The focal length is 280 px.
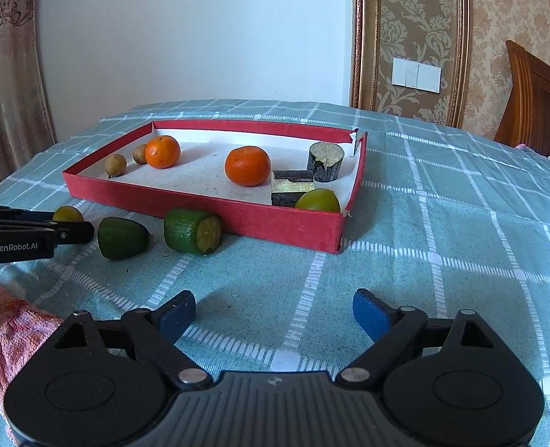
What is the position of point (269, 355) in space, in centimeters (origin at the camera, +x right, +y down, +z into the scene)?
(-0.3, 6.8, 13.3)

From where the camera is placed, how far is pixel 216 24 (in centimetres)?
71.7

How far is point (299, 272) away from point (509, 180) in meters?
0.391

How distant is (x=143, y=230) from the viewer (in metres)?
0.195

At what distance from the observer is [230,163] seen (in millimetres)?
265

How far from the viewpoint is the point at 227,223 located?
0.672ft

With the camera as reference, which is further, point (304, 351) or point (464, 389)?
point (304, 351)

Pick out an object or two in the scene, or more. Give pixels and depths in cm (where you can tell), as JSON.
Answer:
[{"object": "wooden headboard", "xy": [536, 104]}, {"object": "red tray", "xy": [240, 219], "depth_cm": 19.9}, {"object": "teal checked cloth", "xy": [444, 241], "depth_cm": 20.6}, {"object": "pink towel", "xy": [7, 329]}]

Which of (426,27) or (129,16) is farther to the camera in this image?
(129,16)

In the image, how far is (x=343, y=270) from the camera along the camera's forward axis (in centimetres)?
18.4

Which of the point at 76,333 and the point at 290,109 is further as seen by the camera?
the point at 290,109

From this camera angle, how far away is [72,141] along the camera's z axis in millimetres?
500

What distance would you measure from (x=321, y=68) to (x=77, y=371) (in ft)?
3.110

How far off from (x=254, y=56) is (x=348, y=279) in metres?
0.848

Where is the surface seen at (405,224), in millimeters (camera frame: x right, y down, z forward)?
(114, 1, 224)

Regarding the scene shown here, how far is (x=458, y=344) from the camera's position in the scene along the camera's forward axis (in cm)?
6.2

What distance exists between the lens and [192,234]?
18.1 cm

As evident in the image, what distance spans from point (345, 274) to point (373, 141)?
0.288 m
